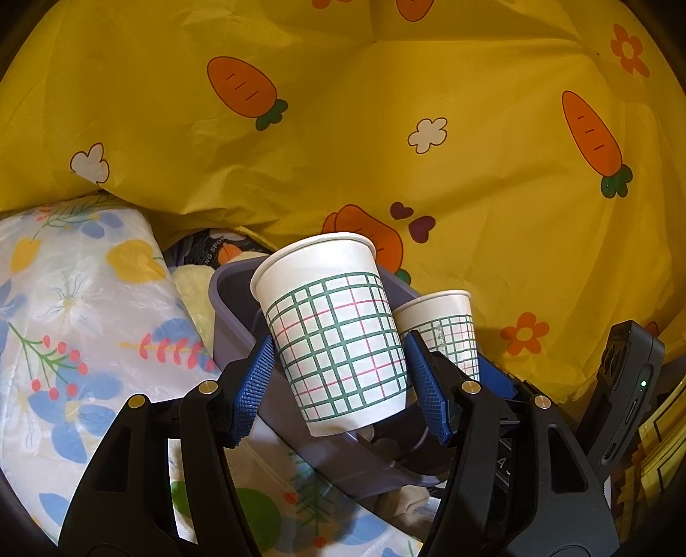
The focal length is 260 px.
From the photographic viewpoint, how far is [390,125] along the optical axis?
0.37 m

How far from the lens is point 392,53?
326mm

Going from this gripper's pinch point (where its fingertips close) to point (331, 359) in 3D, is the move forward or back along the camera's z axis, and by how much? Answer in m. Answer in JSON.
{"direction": "back", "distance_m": 0.038}

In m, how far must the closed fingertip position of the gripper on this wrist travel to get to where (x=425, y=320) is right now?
0.07

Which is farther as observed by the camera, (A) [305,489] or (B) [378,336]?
(A) [305,489]

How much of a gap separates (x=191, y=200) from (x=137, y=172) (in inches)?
4.76

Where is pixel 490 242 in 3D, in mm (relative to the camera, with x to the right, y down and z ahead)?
(229, -46, 348)

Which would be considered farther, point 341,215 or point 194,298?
point 341,215

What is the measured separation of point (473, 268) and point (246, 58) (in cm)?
47.9

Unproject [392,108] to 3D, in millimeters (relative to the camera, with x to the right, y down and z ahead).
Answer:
(86, -271, 363)

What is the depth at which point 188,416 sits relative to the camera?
0.06 m

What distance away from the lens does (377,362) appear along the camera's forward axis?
3.68 inches

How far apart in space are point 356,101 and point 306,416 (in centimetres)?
46.3

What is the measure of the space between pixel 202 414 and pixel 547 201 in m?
0.42

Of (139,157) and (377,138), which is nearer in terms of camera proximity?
(139,157)

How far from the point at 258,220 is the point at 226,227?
0.07 m

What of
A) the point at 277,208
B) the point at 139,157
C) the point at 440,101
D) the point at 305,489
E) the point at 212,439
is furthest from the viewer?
the point at 277,208

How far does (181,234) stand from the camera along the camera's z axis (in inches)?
17.15

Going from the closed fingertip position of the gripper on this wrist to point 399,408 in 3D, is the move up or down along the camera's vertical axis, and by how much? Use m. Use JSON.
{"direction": "down", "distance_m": 0.018}

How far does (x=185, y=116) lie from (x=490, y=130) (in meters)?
0.44

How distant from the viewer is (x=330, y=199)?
1.497ft

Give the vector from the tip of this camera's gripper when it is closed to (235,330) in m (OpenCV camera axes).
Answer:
(-0.067, 0.002, 0.025)

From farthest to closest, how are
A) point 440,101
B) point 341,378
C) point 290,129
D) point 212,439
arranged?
point 290,129
point 440,101
point 341,378
point 212,439

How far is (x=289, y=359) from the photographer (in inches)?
4.03

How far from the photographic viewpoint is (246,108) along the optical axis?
338 millimetres

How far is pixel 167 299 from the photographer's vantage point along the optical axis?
22.5cm

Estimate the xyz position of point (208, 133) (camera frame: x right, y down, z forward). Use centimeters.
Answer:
(-20.6, -21.9, 33.1)
